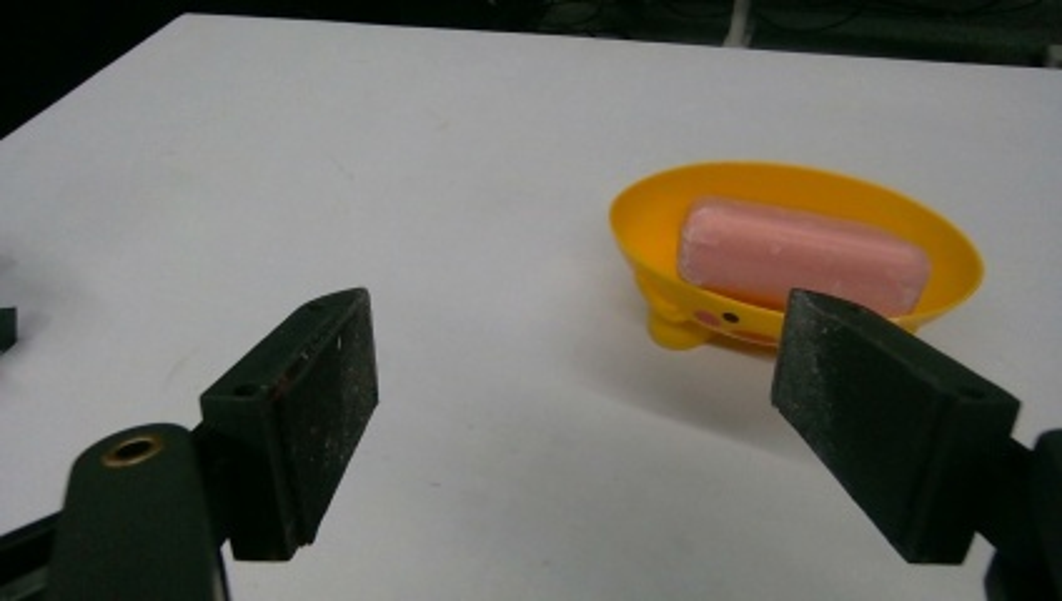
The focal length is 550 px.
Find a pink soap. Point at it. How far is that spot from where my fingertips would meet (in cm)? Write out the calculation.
Where the fingertips would meet: at (573, 331), depth ≈ 11.2 cm
Pink soap: at (762, 251), depth ≈ 17.7 cm
Forward = object depth - fingertip depth = 17.7 - 11.2 = 6.5 cm
Right of the fingertips ≈ 6.7 cm
Down from the fingertips ≈ -2.2 cm
Distance = sqrt(forward^2 + right^2 + down^2) = sqrt(6.5^2 + 6.7^2 + (-2.2)^2) = 9.6 cm
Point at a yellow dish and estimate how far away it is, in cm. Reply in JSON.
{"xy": [692, 311], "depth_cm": 20.1}
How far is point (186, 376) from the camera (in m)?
0.271
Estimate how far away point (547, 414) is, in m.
0.230
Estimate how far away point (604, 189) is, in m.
0.308
